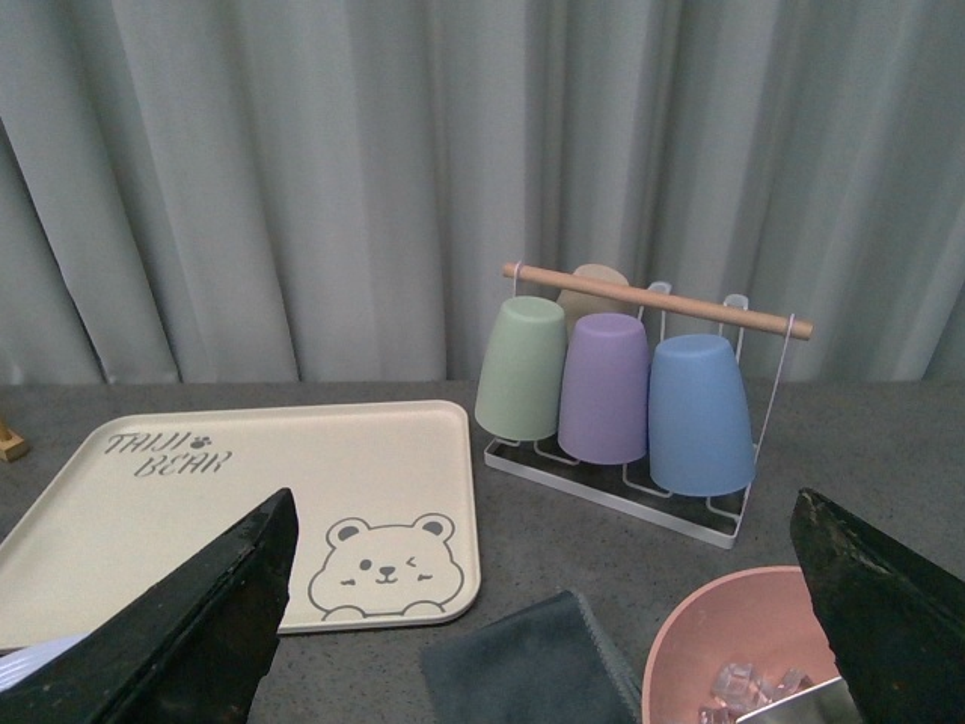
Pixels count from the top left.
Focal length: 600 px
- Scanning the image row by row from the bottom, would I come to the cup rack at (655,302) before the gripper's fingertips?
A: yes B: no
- B
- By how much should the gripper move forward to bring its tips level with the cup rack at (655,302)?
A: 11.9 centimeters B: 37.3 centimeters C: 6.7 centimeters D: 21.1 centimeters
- B
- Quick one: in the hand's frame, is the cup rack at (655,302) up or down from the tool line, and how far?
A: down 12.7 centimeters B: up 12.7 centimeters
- A
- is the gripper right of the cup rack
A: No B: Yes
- A
